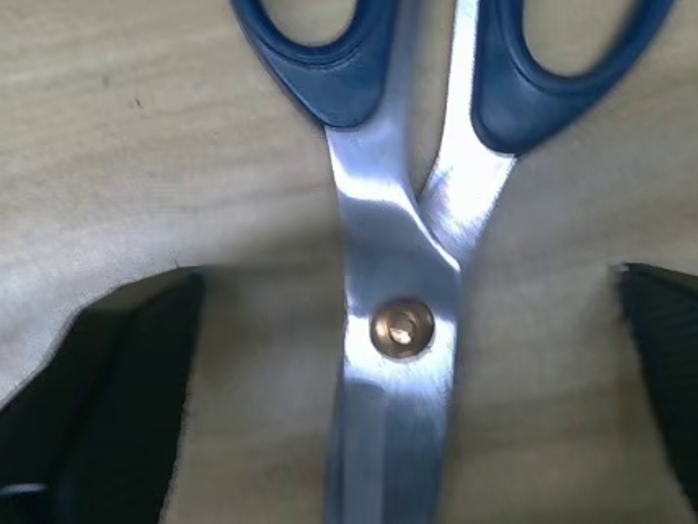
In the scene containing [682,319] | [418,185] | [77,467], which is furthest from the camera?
[418,185]

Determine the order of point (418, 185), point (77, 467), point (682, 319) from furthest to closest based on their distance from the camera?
1. point (418, 185)
2. point (682, 319)
3. point (77, 467)

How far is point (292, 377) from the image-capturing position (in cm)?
10.6

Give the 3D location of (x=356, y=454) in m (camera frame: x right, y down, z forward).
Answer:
(0.001, 0.030, 0.101)

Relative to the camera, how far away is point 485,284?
0.104 meters

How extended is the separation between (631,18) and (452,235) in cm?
4.7

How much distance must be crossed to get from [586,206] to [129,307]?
2.82 inches

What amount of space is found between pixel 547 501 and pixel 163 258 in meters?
0.073

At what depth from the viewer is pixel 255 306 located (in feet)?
0.349

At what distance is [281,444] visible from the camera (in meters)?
0.105

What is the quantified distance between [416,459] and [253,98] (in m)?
0.064

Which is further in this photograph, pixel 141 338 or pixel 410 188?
pixel 410 188

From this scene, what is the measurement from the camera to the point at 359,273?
0.330 feet

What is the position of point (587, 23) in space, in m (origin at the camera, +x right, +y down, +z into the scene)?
(0.040, -0.040, 0.104)

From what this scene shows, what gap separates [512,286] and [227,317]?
0.153ft

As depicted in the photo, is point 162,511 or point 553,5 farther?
point 553,5

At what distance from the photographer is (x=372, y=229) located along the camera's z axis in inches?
3.95

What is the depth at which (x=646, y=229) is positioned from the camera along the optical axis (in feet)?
0.341

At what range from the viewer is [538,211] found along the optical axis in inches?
4.09

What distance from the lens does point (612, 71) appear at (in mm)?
99

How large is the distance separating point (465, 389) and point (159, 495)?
0.048 meters

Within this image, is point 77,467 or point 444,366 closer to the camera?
point 77,467

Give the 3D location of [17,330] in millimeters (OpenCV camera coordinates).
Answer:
(-56, 11, 109)
